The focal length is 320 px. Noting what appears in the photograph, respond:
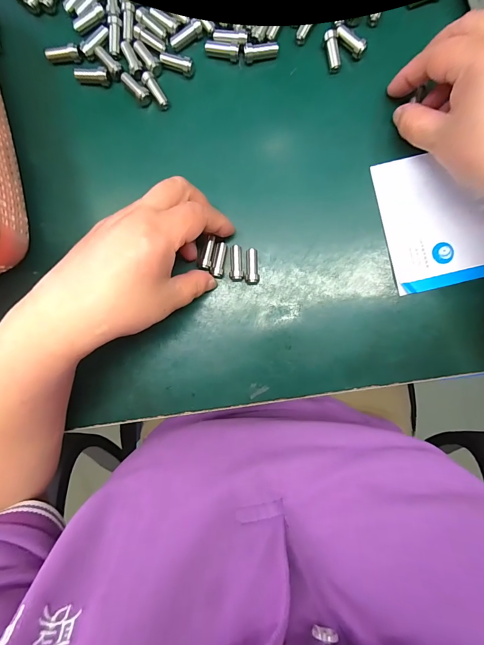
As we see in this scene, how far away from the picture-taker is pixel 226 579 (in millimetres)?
165

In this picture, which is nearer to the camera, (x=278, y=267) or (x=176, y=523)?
(x=176, y=523)

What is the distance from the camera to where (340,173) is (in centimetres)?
25.1

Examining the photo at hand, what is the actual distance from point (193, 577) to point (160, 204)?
0.687 feet

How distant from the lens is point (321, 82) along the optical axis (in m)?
0.253

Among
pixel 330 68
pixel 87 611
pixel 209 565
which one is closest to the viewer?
pixel 87 611

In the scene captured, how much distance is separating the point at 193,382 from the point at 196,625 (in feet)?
0.466

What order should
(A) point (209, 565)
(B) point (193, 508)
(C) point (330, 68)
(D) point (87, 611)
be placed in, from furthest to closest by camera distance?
(C) point (330, 68) → (B) point (193, 508) → (A) point (209, 565) → (D) point (87, 611)

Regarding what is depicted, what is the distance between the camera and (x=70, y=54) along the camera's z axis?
0.247 metres

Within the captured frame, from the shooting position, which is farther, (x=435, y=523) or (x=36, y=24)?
(x=36, y=24)

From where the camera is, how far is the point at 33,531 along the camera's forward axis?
0.674 feet

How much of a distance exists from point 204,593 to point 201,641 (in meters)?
0.017

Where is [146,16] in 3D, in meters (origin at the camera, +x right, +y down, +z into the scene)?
(-0.073, -0.236, 0.244)

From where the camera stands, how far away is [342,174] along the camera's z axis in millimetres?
250

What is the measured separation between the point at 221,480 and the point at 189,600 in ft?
0.200

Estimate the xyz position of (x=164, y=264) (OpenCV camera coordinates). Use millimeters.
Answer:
(-47, -35, 192)

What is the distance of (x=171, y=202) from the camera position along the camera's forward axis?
0.658 ft

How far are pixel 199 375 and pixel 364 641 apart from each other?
17.6 cm

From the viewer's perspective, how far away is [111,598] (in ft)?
0.492

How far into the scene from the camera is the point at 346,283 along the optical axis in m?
0.252

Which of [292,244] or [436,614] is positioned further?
[292,244]

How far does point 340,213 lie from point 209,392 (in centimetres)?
17.7

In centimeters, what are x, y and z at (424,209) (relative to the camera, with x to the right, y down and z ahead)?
(14.4, -9.0, 25.0)
